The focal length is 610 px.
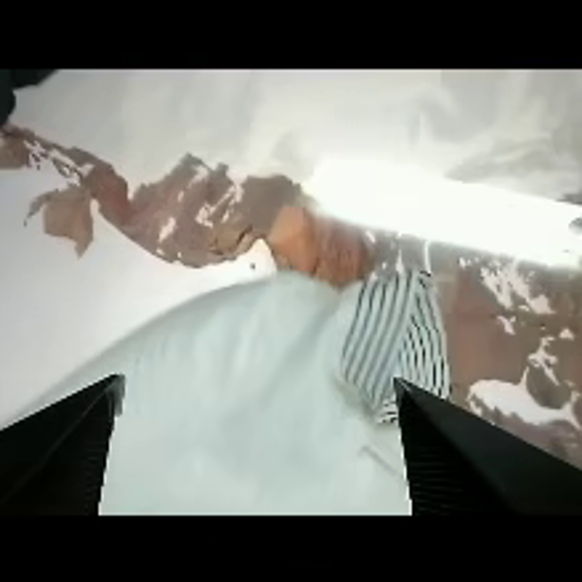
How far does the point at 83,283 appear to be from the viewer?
43.2 cm

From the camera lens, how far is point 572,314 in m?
0.40

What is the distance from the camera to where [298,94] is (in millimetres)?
456

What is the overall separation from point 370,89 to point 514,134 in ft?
0.34

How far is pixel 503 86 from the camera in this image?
44.2cm

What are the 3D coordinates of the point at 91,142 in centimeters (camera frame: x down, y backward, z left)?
(-11.1, -45.5, 14.9)

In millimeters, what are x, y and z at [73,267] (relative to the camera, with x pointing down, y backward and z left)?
(-18, -435, 158)

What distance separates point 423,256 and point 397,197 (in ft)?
0.15

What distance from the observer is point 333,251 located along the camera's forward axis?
16.73 inches

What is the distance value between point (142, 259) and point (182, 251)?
1.15 inches

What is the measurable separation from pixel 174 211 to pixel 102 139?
3.17 inches

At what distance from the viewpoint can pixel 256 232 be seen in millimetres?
431

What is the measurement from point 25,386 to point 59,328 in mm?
47

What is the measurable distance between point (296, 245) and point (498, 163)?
0.485 feet

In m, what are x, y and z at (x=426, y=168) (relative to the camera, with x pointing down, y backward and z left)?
(-0.084, -0.434, -0.093)

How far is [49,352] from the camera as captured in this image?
0.42 metres

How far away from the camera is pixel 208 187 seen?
44.3cm

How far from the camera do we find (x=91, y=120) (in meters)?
0.46
